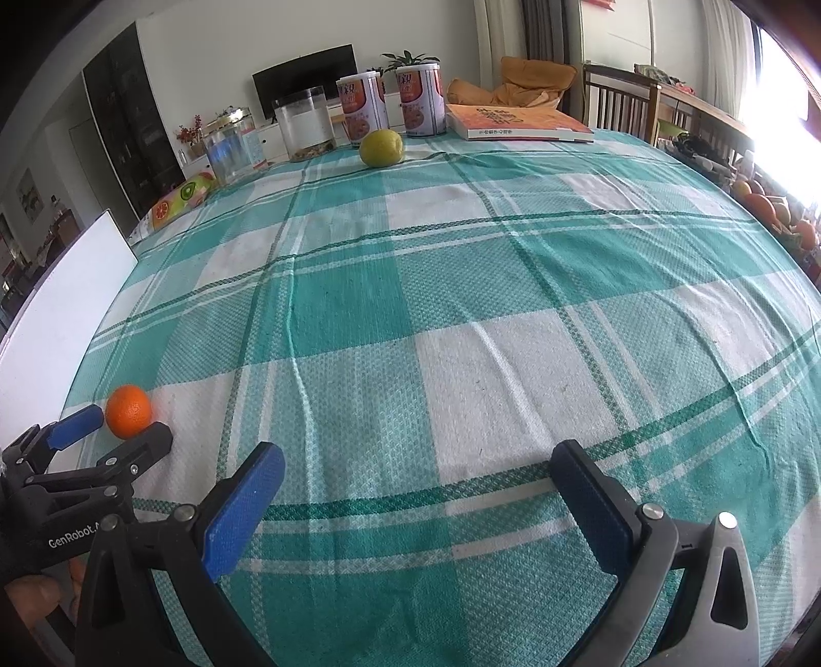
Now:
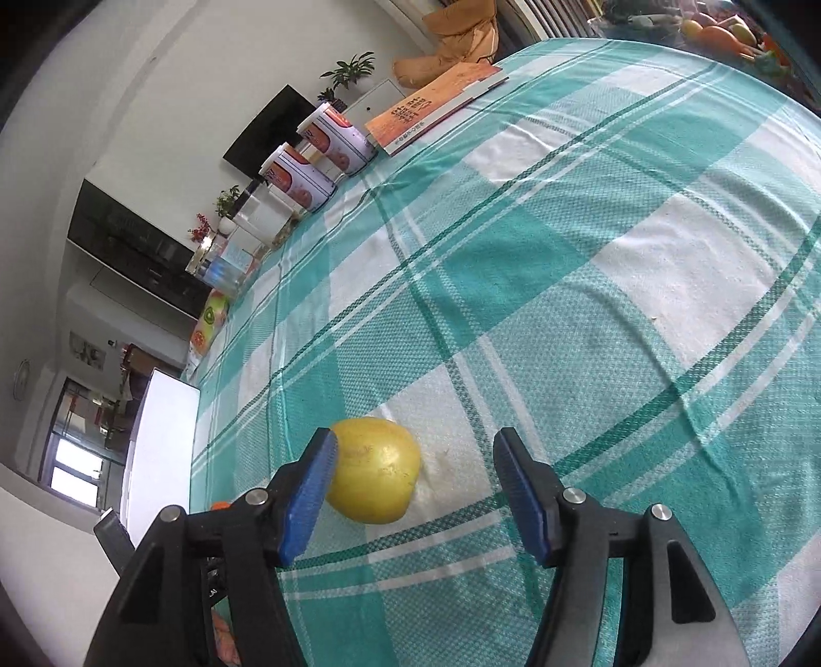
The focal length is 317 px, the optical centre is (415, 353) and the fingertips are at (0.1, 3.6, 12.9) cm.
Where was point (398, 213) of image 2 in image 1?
[483, 181]
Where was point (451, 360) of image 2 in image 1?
[562, 309]
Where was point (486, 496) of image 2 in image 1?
[614, 436]
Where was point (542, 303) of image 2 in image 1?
[641, 299]
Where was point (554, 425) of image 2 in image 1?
[663, 385]
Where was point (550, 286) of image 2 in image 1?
[645, 291]
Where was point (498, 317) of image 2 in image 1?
[606, 293]
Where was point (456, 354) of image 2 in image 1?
[567, 306]
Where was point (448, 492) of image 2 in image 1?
[569, 429]
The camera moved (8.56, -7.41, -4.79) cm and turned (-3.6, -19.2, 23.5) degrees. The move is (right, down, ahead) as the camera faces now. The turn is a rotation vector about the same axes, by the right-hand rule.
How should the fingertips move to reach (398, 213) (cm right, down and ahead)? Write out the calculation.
Match in image 1: (483, 181)
Lens distortion: significant, but it mostly cancels in the depth
Corrected for the turn = (483, 181) rotated by (3.6, 19.2, -23.5) degrees = (514, 98)
Shift in x = 514 - 398 = 116 px
Pixels from centre = 514 - 415 = 99 px
Depth = (focal length × move right - pixels from centre × move ahead) / shift = (317 × 8.56 - 99 × (-4.79)) / 116 = (2713.52 - (-474.21)) / 116 = 3187.73 / 116 = 27.5 cm
Right of the camera ≈ -1.6 cm
Down from the camera ≈ -13.0 cm
Offset = (right, down, depth) - fingertips = (-1.6, -13.0, 27.5) - (0.1, 3.6, 12.9) = (-1.7, -16.6, 14.6) cm
Between the fingers? no
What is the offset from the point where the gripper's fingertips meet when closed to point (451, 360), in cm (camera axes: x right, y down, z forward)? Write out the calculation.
Match in image 1: (562, 309)
Lens distortion: small
Corrected for the turn = (562, 309) rotated by (3.6, 19.2, -23.5) degrees = (676, 180)
Shift in x = 676 - 451 = 225 px
Pixels from centre = 676 - 415 = 261 px
Depth = (focal length × move right - pixels from centre × move ahead) / shift = (317 × 8.56 - 261 × (-4.79)) / 225 = (2713.52 - (-1250.19)) / 225 = 3963.71 / 225 = 17.6 cm
Right of the camera = (x - centre x) × depth / focal length = (451 - 415) × 17.6 / 317 = 2.0 cm
Down from the camera = (y - centre y) × depth / focal length = (360 - 353) × 17.6 / 317 = 0.4 cm
Offset = (right, down, depth) - fingertips = (2.0, 0.4, 17.6) - (0.1, 3.6, 12.9) = (1.9, -3.2, 4.7) cm
Between the fingers? no
